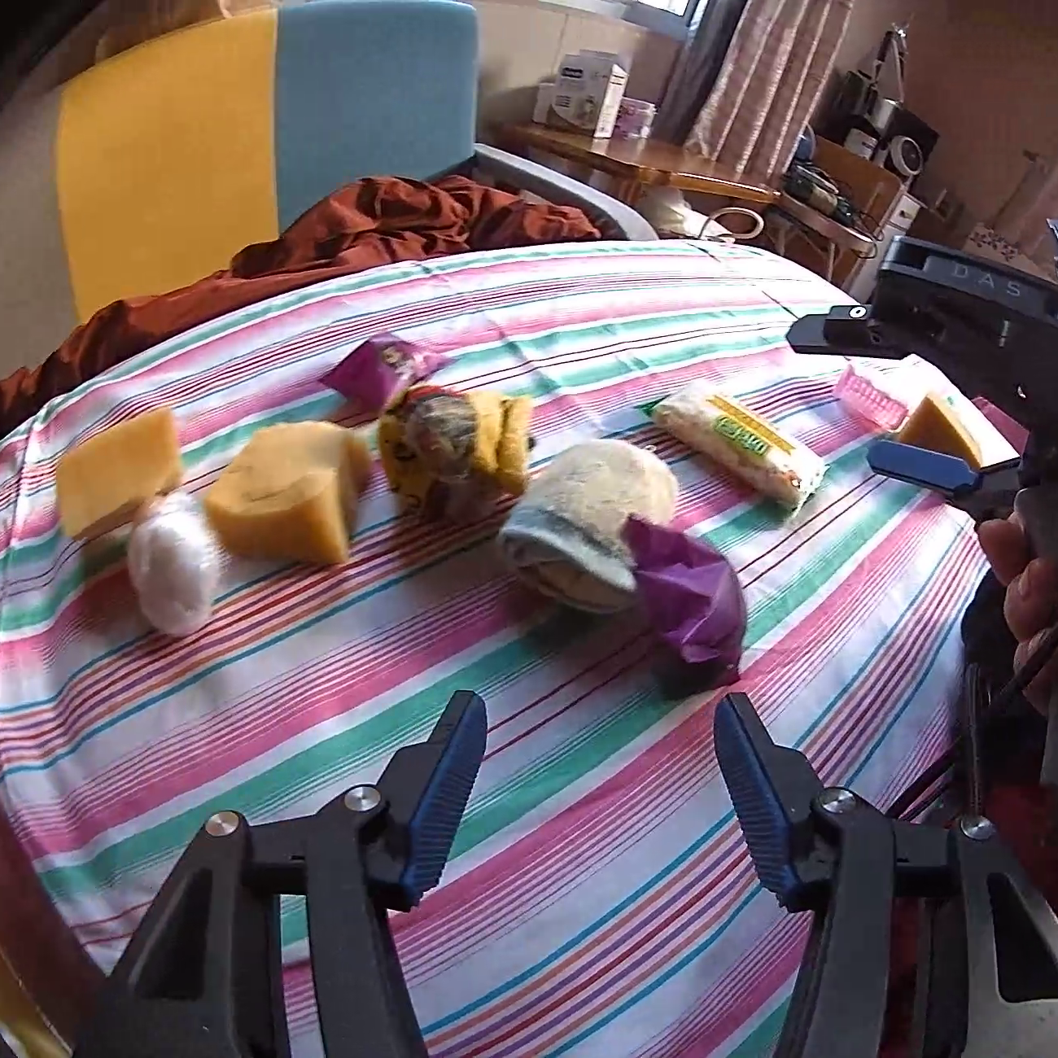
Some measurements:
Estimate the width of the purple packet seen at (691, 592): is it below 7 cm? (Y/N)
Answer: Y
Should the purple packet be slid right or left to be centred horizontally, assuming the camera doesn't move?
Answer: Left
